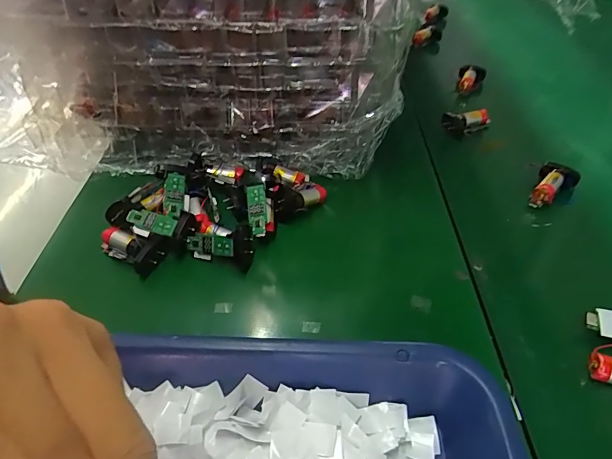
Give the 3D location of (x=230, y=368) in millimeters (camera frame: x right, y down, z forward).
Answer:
(-44, 80, 242)

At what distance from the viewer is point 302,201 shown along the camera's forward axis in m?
0.36

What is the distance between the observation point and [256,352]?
0.792 ft

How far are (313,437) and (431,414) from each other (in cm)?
7.0

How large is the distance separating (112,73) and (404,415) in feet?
1.11

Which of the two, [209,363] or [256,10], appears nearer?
[209,363]

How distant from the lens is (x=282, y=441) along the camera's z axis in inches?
8.76

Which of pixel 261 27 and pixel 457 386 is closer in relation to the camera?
pixel 457 386

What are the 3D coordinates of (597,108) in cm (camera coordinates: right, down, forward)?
(50.2, -20.9, 72.1)

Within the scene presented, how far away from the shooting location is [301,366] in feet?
0.79

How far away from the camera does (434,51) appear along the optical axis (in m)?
0.69

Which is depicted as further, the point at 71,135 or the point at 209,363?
the point at 71,135

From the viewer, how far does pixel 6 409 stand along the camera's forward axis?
90 millimetres

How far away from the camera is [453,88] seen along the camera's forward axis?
0.56 m

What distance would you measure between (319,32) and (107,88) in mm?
193

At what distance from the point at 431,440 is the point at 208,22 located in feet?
0.95

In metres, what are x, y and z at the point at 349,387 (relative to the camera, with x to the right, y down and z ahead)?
(0.025, 0.091, 0.240)

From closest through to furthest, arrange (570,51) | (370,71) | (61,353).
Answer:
(61,353), (370,71), (570,51)

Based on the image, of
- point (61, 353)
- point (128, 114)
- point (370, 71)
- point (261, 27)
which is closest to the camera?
point (61, 353)

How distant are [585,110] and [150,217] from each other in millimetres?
751

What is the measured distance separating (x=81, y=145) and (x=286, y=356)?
1.031 ft

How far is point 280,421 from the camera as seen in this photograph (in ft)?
0.75

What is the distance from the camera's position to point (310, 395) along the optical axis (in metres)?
0.24
